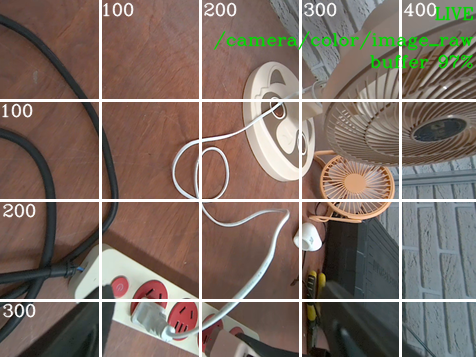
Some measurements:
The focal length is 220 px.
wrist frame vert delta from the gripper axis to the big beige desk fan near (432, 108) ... up 0.036 metres
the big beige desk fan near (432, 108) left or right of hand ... right
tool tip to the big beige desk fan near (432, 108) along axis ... 0.169 metres
